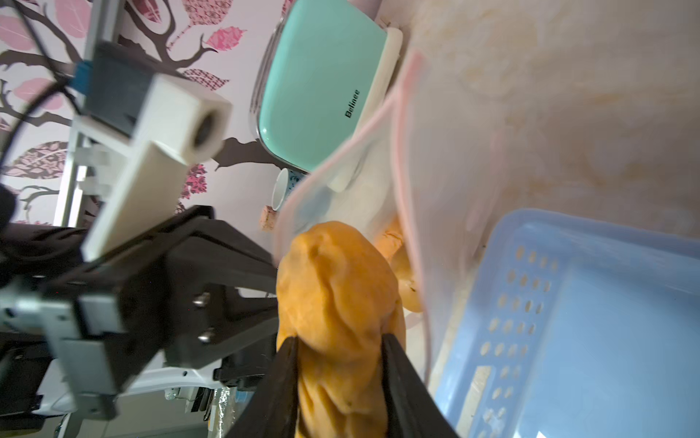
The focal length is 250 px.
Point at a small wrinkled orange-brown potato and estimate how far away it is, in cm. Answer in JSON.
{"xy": [339, 300], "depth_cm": 8.3}
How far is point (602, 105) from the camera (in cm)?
18.4
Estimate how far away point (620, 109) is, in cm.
17.6
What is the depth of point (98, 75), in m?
0.097
